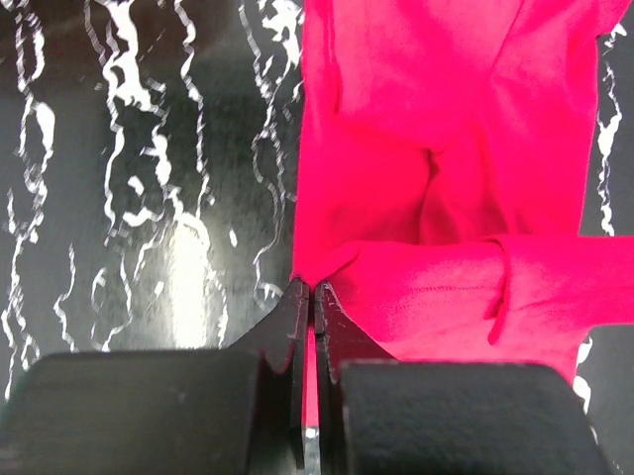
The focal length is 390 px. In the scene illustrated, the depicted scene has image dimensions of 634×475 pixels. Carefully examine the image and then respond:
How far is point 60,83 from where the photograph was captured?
23.4cm

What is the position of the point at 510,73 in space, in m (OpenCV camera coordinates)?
(0.117, -0.103, 0.234)

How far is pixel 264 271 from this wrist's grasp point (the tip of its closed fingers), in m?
0.114

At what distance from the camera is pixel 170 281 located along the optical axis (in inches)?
10.00

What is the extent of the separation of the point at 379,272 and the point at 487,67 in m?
0.157

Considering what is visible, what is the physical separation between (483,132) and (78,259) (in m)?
0.270

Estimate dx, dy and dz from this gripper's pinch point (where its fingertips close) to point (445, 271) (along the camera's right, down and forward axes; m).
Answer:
(0.055, -0.007, 0.012)

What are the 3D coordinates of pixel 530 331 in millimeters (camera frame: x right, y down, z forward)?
(97, 41, 176)

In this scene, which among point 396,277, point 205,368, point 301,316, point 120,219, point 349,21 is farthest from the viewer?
point 120,219

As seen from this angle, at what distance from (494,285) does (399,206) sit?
92 millimetres

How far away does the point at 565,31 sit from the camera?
0.766 ft

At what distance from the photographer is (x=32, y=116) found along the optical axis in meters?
0.235

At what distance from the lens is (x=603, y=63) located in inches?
10.14

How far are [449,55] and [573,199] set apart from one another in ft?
0.410

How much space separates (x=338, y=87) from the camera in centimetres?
22.7

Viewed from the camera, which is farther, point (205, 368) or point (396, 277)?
point (396, 277)

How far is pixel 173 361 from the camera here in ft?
0.112

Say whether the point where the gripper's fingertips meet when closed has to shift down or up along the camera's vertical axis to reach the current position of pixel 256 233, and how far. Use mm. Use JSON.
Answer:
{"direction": "up", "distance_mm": 25}

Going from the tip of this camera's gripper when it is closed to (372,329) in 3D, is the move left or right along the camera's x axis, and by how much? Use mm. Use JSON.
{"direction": "right", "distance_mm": 24}

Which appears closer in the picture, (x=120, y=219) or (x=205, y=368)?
(x=205, y=368)

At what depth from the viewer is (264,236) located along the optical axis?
25.5 centimetres

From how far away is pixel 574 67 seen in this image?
0.791ft

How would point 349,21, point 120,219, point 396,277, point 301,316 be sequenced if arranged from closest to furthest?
point 301,316 < point 396,277 < point 349,21 < point 120,219

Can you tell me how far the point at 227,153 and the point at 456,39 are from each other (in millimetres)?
155

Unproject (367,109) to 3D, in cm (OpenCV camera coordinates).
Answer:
(2.9, -7.8, 22.7)

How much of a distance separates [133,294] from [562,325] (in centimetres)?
24.7

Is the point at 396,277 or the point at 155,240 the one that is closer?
the point at 396,277
